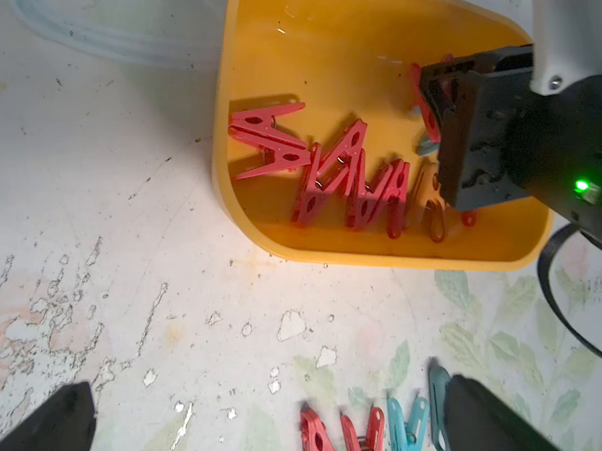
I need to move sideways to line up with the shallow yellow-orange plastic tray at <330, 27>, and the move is 1.8 in right.
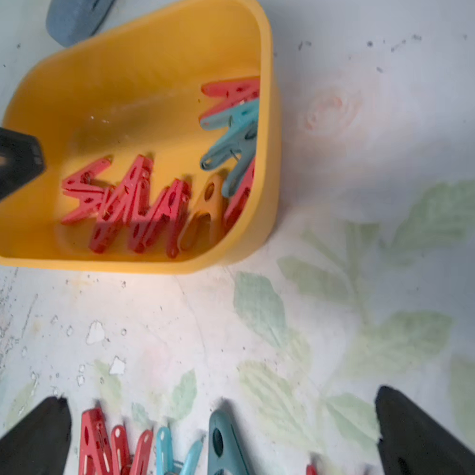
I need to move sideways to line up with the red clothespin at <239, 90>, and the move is 0.7 in right.
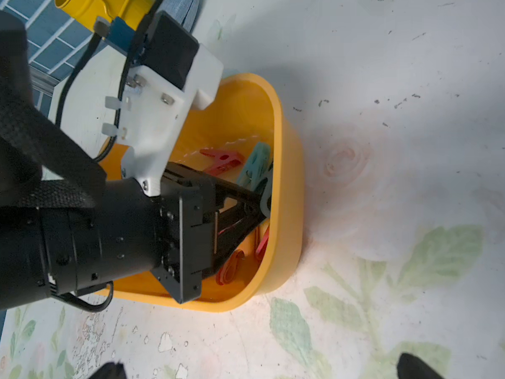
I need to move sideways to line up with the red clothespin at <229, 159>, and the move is 1.0 in left.
